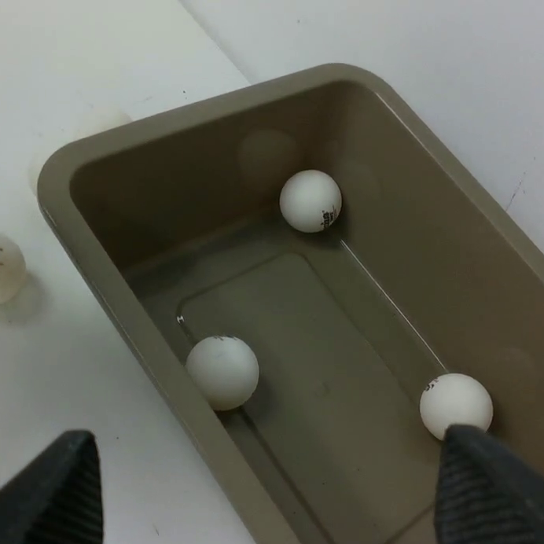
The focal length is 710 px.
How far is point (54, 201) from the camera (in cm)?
32.8
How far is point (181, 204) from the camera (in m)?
0.412
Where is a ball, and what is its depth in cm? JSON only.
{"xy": [221, 364], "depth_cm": 36.7}
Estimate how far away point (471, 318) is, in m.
0.425
